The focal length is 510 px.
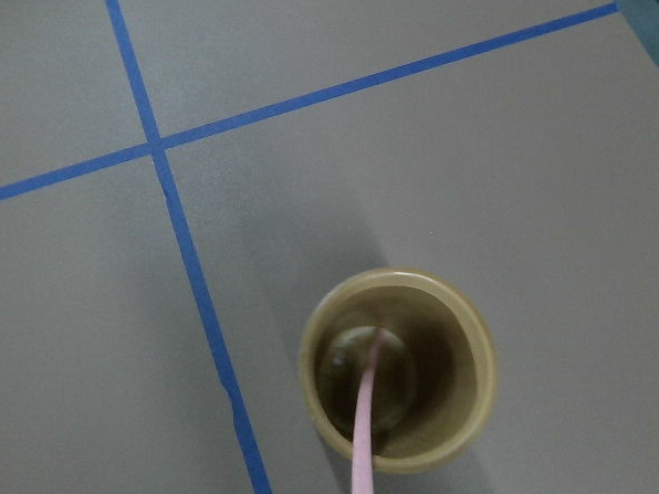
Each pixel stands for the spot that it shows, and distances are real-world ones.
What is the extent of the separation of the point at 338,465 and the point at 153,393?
0.125 metres

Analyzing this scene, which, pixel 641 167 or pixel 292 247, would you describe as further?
pixel 641 167

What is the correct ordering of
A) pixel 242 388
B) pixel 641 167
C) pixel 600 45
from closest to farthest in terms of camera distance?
pixel 242 388 < pixel 641 167 < pixel 600 45

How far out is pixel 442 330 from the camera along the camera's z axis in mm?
241

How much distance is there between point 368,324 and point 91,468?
0.190 metres

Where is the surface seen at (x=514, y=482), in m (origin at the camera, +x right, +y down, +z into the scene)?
(0.114, 0.145, 0.315)

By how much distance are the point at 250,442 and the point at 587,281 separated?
25.1 centimetres

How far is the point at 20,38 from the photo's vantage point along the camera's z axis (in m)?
0.399

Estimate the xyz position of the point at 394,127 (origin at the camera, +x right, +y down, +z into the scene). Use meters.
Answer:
(0.049, -0.090, 0.388)

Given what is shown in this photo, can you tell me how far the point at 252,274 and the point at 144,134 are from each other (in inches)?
5.36

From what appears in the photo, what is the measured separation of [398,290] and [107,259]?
0.217 metres

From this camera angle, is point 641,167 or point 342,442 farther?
point 641,167

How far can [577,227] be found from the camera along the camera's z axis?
1.211 feet

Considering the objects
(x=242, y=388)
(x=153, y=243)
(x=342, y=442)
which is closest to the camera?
(x=342, y=442)

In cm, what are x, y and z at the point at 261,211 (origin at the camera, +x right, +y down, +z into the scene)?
(-4.8, -2.5, 36.2)

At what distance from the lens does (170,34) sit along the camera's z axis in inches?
15.96

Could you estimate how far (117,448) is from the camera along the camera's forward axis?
0.310 meters

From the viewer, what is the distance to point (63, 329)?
0.331 metres

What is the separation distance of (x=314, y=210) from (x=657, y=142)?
0.881 feet

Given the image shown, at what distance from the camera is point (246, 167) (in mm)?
372

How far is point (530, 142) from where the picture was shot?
389mm

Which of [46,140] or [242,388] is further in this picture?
[46,140]

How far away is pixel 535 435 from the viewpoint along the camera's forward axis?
0.324m
